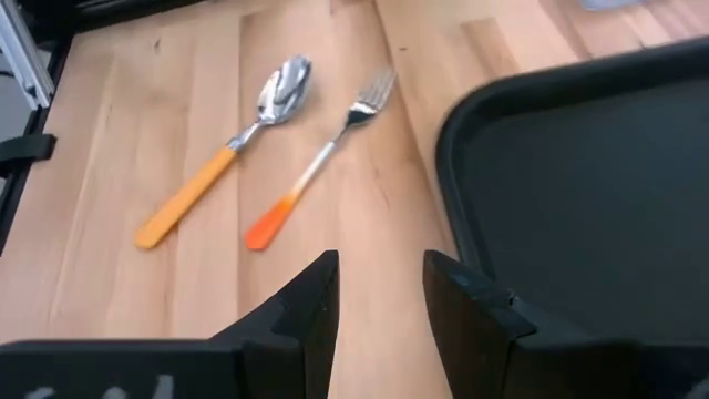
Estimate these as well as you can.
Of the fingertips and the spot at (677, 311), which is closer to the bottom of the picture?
The spot at (677, 311) is nearer the bottom of the picture than the fingertips.

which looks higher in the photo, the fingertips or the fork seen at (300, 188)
The fork seen at (300, 188) is higher in the photo.

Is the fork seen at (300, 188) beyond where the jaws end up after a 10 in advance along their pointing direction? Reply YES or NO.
NO

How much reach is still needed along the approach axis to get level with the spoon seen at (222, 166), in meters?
About 0.163 m, forward only.

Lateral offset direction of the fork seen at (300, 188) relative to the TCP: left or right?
That's left.

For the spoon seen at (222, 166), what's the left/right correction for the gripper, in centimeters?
Should be 10.8 cm to the left.

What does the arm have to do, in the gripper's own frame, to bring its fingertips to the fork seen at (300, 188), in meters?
It's 0.048 m to the left, 0.026 m down and 0.145 m forward in the gripper's frame.

